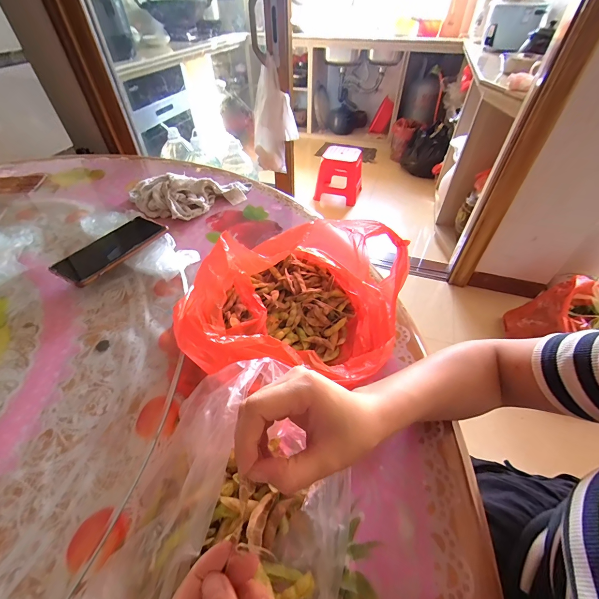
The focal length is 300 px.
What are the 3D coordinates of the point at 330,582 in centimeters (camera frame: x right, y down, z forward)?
(2.5, 22.3, 23.6)

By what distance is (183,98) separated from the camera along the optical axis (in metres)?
1.959

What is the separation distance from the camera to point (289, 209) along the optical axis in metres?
0.624

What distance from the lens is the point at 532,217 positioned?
1253 millimetres

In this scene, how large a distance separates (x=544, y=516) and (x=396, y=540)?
6.77 inches

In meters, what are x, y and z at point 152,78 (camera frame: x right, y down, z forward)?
(-0.792, -1.194, 1.613)

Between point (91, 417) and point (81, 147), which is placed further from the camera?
point (81, 147)

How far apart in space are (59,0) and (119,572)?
1.789 m

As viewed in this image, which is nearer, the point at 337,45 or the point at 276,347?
the point at 276,347

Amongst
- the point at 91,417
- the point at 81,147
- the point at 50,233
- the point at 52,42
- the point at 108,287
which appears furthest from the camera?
the point at 81,147

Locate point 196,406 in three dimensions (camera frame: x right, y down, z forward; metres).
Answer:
(-0.091, 0.095, 0.264)

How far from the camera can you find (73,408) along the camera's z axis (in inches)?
12.91

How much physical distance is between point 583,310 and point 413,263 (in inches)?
28.11

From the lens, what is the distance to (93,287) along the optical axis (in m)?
0.449

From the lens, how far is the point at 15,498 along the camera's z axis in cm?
27.1

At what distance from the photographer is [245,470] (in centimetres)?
19.0

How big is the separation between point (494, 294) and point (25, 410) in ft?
5.604

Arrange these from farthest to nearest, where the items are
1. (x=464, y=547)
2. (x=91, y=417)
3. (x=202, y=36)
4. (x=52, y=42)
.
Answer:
(x=202, y=36)
(x=52, y=42)
(x=91, y=417)
(x=464, y=547)

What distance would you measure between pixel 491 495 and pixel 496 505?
23 millimetres

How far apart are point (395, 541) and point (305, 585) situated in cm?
8.4

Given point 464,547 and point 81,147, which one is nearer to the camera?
point 464,547

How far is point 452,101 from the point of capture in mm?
2274

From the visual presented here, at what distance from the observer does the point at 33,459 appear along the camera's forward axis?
29.3 centimetres
